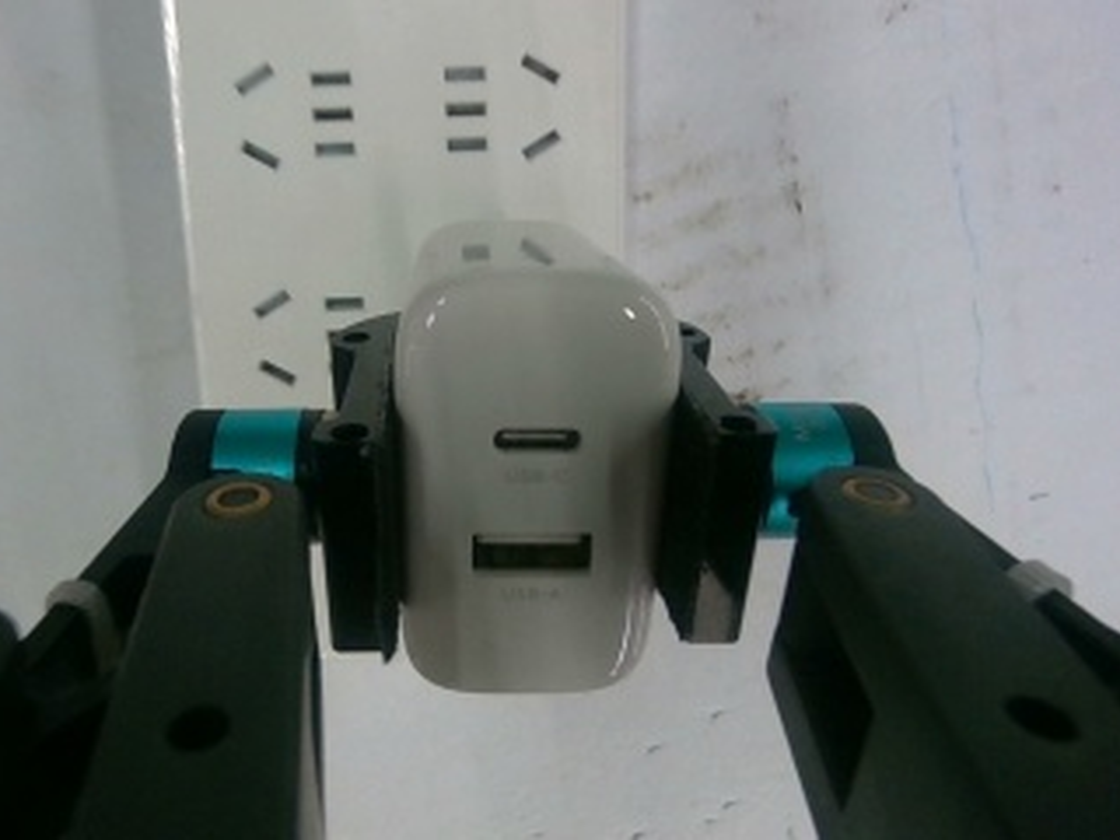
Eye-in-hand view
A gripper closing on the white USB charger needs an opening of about 3.0 cm.
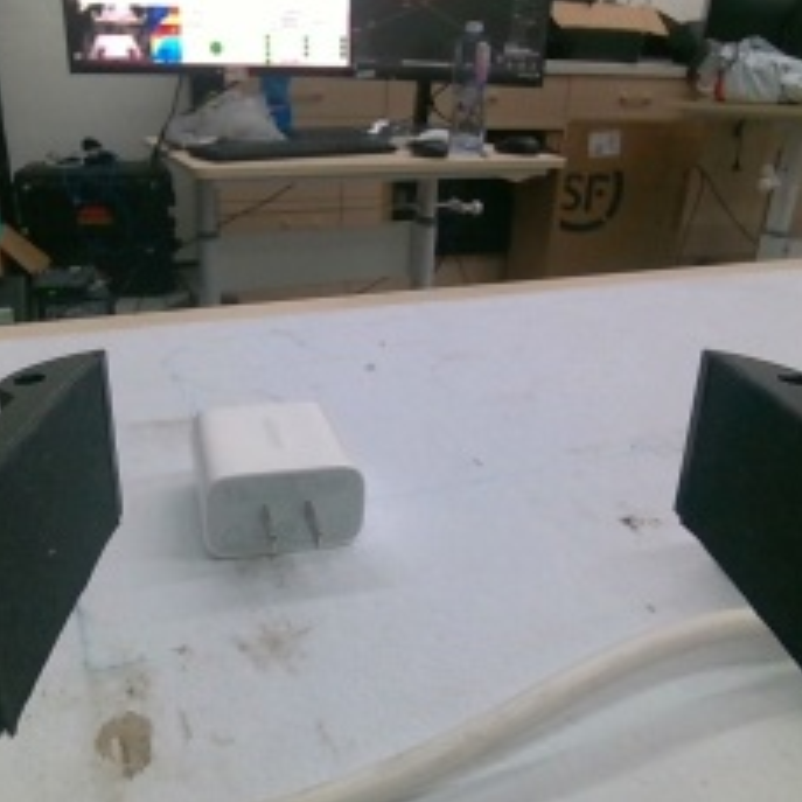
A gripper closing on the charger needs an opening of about 4.7 cm.
